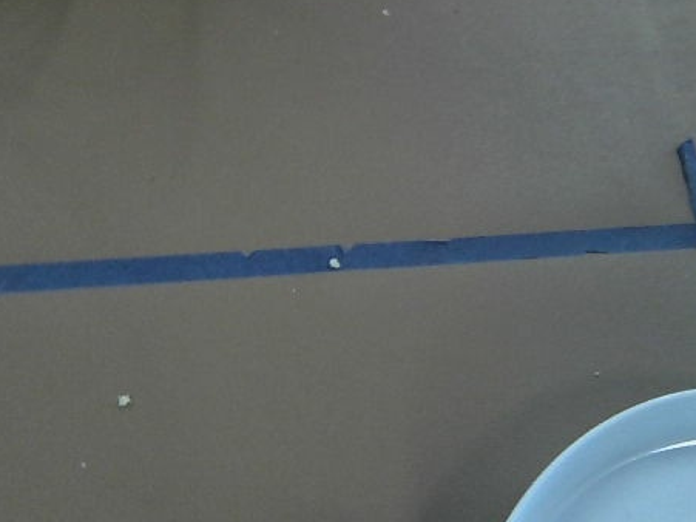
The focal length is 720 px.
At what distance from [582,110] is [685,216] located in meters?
0.056

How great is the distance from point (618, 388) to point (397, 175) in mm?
105

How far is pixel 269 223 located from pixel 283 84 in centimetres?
5.7

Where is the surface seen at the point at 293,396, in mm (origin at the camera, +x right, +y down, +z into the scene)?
(-17, 42, 225)

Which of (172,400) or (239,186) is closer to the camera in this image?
(172,400)

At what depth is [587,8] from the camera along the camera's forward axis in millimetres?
295

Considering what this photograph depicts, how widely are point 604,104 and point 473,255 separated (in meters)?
0.087

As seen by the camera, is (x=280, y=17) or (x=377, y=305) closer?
(x=377, y=305)

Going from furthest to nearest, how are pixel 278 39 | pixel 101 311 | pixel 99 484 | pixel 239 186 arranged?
pixel 278 39
pixel 239 186
pixel 101 311
pixel 99 484

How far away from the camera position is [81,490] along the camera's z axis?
21.1cm

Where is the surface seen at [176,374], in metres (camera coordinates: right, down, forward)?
(-0.053, 0.035, 0.225)

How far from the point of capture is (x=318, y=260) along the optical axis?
0.798 ft

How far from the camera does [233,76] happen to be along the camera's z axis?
27.0 cm

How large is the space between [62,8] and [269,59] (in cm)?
7.9

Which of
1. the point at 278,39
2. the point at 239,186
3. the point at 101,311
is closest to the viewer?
the point at 101,311

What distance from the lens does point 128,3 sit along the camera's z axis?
0.279 m

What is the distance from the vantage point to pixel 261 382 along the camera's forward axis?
226 millimetres

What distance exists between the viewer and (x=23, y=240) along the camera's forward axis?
0.240 m

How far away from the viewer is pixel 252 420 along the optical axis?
22.1 centimetres

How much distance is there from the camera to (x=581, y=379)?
0.761ft

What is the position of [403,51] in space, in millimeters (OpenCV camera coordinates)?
(22, -81, 280)

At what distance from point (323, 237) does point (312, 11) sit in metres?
0.097

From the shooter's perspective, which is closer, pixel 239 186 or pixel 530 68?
pixel 239 186
